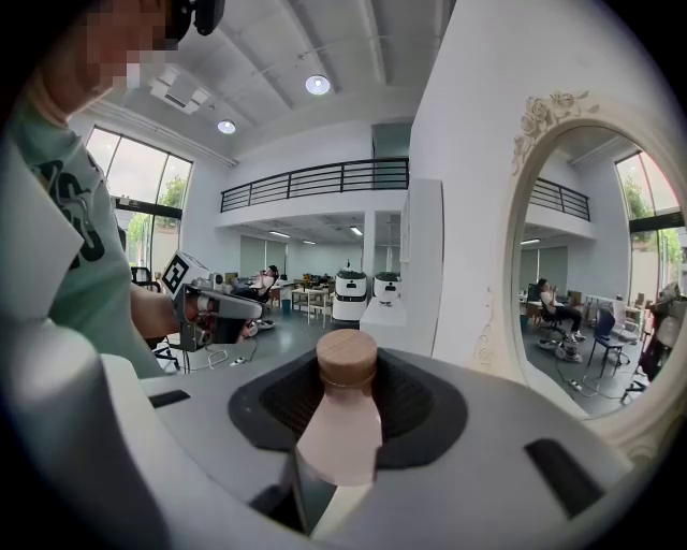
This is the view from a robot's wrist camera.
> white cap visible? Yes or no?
no
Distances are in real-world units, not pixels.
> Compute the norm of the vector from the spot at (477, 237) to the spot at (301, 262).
That's roughly 664.9 cm.
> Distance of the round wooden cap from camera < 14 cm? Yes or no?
yes
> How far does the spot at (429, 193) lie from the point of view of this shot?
That's 110.5 cm.
